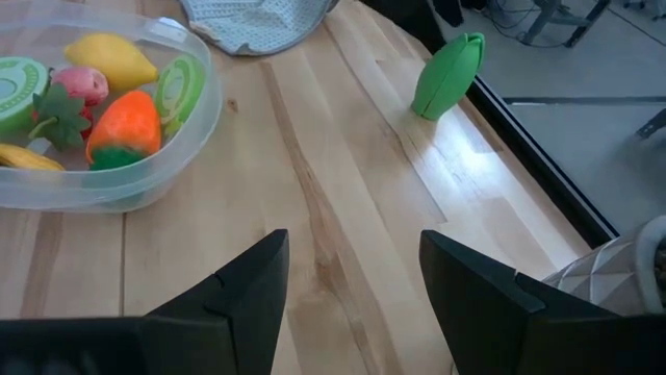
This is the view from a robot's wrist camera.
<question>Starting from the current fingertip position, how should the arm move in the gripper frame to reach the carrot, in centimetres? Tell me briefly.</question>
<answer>13.5 centimeters left, 1.5 centimeters up and 10.9 centimeters forward to get there.</answer>
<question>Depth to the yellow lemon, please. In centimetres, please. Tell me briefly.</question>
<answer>Its depth is about 24.9 centimeters.</answer>
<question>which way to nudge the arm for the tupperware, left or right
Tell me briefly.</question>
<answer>It's left for the tupperware.</answer>
